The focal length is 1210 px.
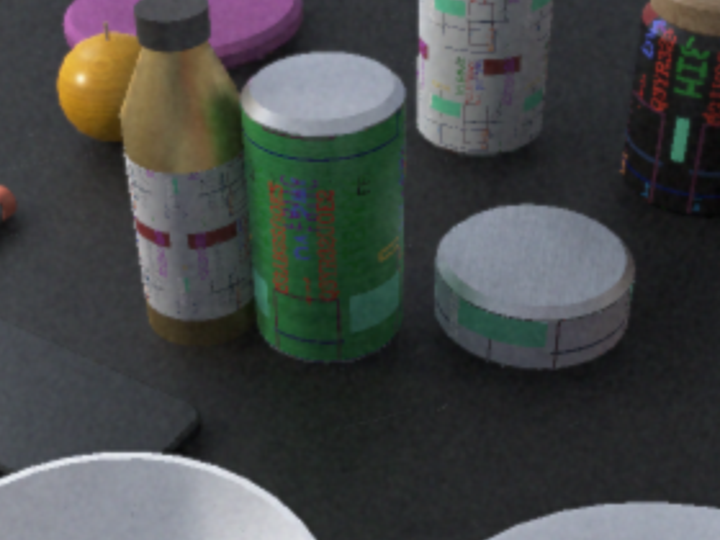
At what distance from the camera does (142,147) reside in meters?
0.488

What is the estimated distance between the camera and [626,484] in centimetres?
47.6

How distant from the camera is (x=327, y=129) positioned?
462mm

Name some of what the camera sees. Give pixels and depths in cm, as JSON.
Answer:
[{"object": "jar", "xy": [716, 83], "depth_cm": 57.5}, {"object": "can", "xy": [533, 286], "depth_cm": 52.0}]

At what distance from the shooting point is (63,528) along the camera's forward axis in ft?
1.402
